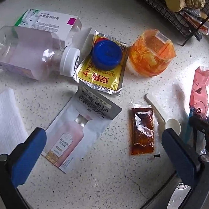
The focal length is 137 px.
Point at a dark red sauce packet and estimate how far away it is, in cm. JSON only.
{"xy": [142, 130], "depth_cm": 18.0}
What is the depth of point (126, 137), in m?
0.176
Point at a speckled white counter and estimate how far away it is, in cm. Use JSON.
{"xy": [60, 184], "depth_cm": 14.1}
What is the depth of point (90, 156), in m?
0.161
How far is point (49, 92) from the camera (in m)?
0.179
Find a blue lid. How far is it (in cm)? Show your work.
Position in the image: (106, 54)
Opposite edges: (92, 50), (121, 60)
Span in the image = √((121 - 92)² + (60 - 50)²) = 31 px
Actual span ≈ 4.2 cm
Distance from the camera = focal length · actual span / span in the image = 137 · 4.2 / 31 = 18.6 cm
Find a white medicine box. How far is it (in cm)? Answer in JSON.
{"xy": [51, 23], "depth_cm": 18.6}
